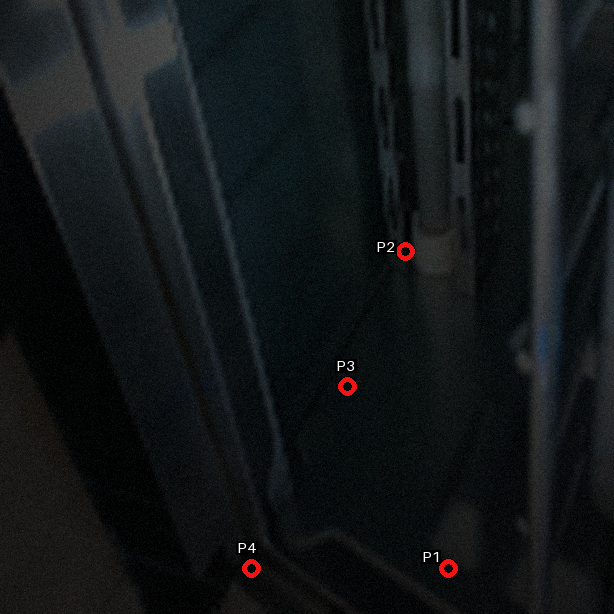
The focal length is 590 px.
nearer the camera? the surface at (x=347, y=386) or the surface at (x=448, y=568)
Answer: In the depth comparison of the surface at (x=347, y=386) and the surface at (x=448, y=568), the closer one is the surface at (x=448, y=568).
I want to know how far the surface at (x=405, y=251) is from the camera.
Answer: From the viewpoint of this photo, the surface at (x=405, y=251) is 19.0 cm away.
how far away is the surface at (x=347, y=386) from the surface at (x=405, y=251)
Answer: The straight-line distance between the surface at (x=405, y=251) and the surface at (x=347, y=386) is 4.1 cm.
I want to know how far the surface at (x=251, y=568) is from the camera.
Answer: The surface at (x=251, y=568) has a depth from the camera of 15.3 cm.
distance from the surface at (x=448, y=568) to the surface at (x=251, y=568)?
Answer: From the surface at (x=448, y=568) to the surface at (x=251, y=568) it is 5.0 cm.
